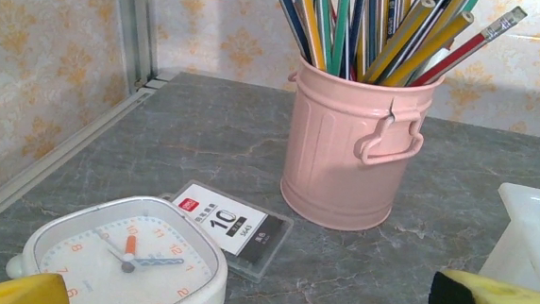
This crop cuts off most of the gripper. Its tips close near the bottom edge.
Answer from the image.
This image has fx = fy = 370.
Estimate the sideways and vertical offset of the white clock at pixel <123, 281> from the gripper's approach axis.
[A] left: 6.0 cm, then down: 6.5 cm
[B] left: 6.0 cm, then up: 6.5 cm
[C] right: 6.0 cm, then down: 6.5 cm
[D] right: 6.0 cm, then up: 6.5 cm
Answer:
[A]
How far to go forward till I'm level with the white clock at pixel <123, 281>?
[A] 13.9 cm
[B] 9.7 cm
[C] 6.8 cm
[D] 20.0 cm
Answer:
[C]
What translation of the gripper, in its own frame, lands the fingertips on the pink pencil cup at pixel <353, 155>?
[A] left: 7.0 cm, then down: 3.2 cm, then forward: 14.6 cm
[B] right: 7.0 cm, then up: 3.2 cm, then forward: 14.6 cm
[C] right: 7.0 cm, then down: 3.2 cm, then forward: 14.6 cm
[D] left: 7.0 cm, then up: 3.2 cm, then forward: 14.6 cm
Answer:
[C]
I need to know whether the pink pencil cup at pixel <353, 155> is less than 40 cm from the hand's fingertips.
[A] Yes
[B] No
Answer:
[A]
